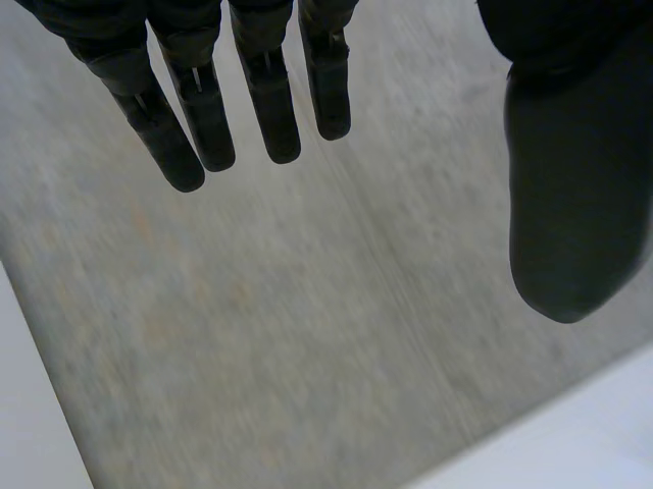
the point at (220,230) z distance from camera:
68 cm
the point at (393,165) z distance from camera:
72 cm
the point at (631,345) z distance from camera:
72 cm
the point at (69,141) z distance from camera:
67 cm
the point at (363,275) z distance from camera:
69 cm
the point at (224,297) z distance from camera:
66 cm
